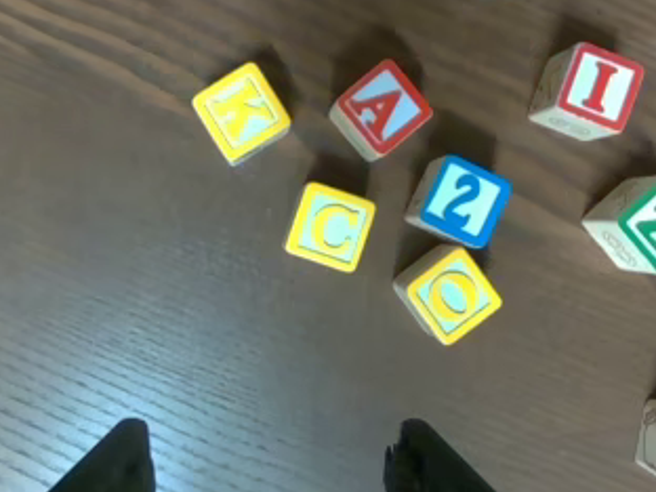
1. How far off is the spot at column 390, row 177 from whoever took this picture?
approx. 30.7 cm
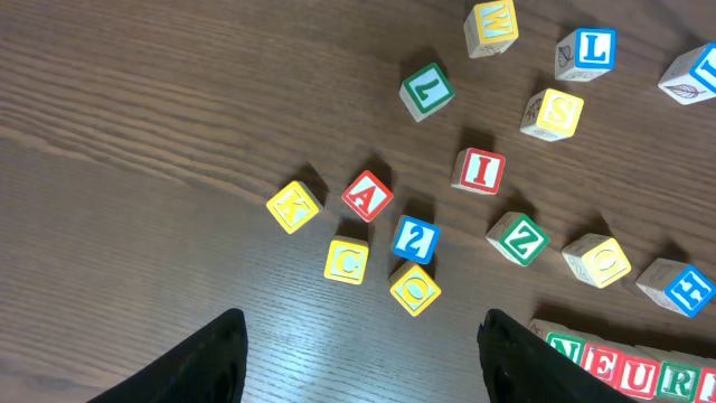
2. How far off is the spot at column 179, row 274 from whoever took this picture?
approx. 30.9 cm
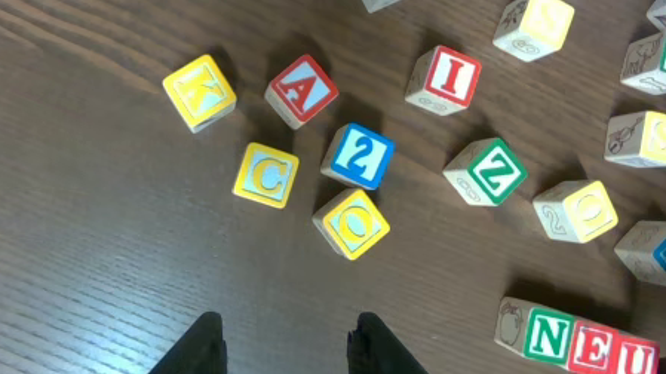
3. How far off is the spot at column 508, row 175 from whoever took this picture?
approx. 29.5 cm
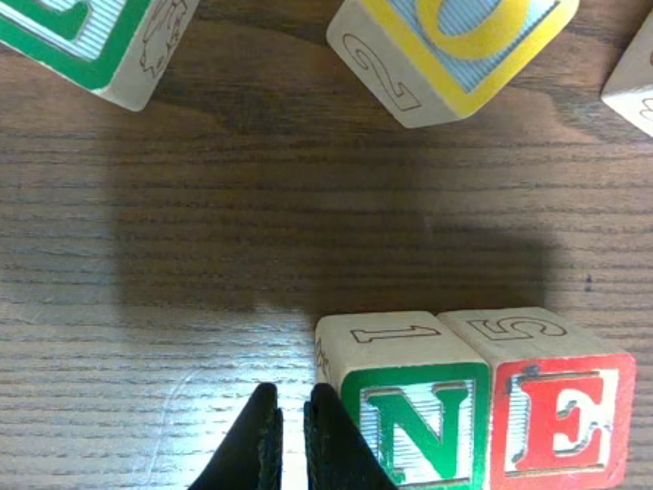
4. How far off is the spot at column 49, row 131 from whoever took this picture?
approx. 9.9 cm
